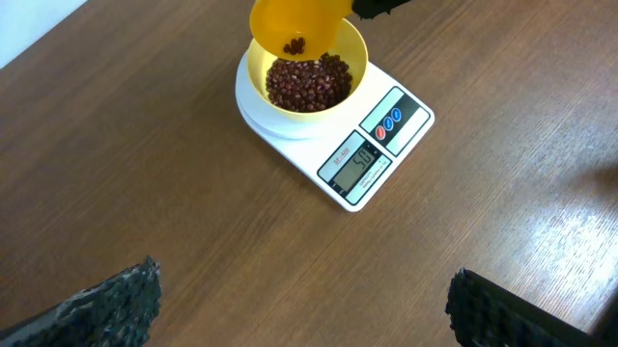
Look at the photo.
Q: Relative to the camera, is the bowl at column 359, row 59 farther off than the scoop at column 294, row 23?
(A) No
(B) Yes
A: (B) Yes
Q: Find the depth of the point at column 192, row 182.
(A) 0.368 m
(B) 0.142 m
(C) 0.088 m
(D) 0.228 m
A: (A) 0.368 m
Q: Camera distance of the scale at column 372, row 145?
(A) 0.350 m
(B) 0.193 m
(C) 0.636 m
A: (A) 0.350 m
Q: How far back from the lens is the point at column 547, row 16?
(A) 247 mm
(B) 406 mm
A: (B) 406 mm
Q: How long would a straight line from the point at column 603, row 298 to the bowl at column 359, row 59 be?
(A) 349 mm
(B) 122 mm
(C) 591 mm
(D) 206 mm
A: (A) 349 mm
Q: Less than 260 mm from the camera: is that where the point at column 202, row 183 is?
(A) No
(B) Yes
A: (A) No
